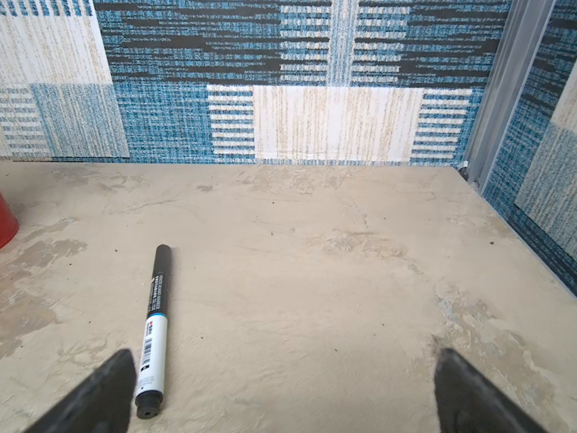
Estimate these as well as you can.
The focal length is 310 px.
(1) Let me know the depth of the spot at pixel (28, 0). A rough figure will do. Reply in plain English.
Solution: I'd say 0.40 meters.
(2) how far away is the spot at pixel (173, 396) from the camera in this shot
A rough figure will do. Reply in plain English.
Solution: Close to 0.22 meters.
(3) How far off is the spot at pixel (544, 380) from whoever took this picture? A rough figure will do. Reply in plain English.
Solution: The spot at pixel (544, 380) sits about 0.23 meters away.
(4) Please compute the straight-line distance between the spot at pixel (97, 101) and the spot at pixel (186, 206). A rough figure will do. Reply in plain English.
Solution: Roughly 0.24 meters in a straight line.
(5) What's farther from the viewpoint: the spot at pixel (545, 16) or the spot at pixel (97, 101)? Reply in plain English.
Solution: Farther: the spot at pixel (97, 101)
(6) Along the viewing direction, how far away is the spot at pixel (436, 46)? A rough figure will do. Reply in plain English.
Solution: Roughly 0.42 meters from the viewpoint.
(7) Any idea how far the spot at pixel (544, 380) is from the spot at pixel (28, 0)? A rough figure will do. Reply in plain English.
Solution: Straight line: 0.69 meters.
